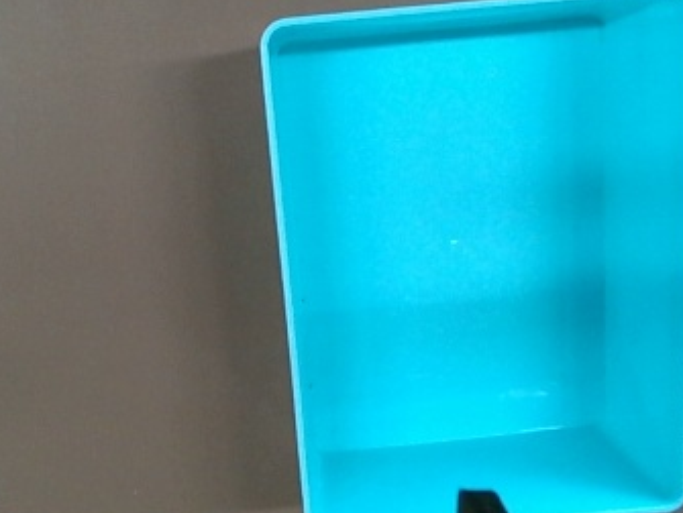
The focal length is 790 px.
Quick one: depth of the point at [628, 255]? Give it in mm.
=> Maybe 531 millimetres.
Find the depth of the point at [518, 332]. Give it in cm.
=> About 57.6 centimetres from the camera.
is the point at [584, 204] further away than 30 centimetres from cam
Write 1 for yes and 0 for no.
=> 1
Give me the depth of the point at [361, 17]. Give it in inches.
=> It's about 16.4 inches away.
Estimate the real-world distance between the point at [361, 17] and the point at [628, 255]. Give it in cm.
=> The distance is about 24.6 centimetres.
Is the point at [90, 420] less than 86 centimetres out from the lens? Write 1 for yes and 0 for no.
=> 1
